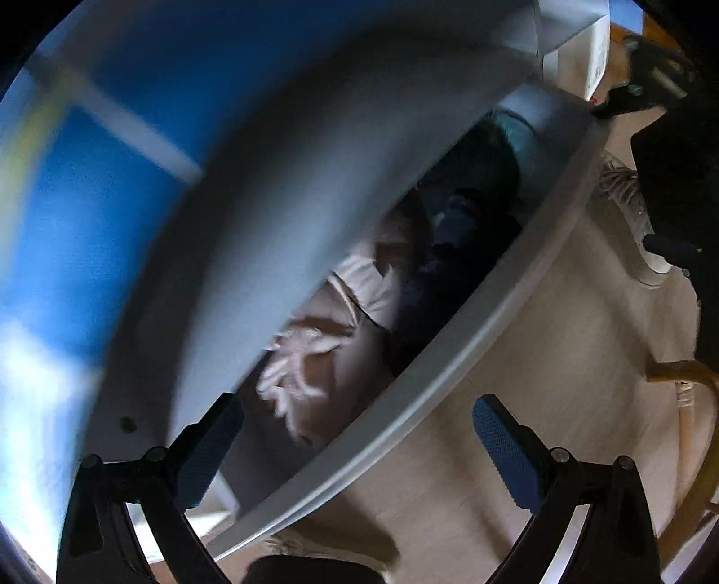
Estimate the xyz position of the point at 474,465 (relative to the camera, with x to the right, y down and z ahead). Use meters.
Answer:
(0.077, 0.099, 0.148)

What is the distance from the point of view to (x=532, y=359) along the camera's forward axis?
0.147 m

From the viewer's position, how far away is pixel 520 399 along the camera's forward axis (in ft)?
0.477

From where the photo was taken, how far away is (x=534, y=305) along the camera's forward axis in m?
0.154

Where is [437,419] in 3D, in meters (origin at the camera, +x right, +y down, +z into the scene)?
(0.052, 0.068, 0.163)

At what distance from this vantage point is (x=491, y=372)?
15.6 cm

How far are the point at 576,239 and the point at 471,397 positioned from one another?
0.456ft

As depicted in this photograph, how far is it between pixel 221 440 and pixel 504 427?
0.097 m

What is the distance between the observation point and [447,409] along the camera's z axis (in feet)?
0.531

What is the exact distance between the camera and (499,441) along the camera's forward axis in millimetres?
79

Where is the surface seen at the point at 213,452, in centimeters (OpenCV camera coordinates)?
(-4.7, 4.7, 7.6)

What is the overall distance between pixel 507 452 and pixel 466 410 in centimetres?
8.9

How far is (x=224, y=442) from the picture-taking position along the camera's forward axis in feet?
0.277

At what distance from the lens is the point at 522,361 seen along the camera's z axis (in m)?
0.150

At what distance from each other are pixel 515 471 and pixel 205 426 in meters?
0.101

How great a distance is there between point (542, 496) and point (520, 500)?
13 mm

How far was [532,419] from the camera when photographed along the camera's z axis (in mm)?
139

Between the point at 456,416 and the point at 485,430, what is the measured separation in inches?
2.78
